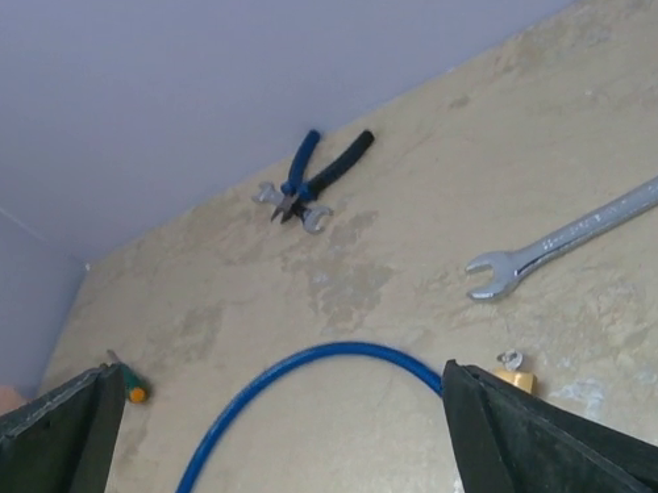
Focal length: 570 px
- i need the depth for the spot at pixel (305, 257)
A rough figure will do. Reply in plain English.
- The distance between the camera and the spot at pixel (305, 257) comes out to 626 mm.
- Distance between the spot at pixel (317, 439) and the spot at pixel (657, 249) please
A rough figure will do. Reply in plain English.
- Going straight from the spot at pixel (317, 439) to the spot at pixel (657, 249) covers 289 mm.
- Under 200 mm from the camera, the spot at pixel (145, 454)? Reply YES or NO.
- NO
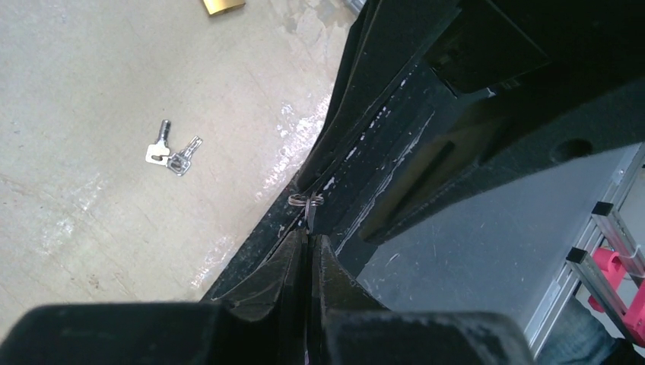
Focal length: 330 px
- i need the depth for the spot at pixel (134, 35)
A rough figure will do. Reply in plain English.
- The distance between the camera and the spot at pixel (134, 35) comes out to 281 mm.
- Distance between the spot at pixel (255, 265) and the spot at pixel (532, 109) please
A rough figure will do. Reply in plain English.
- Going straight from the spot at pixel (255, 265) to the spot at pixel (532, 109) covers 327 mm.
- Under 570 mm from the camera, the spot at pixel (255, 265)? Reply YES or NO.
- YES
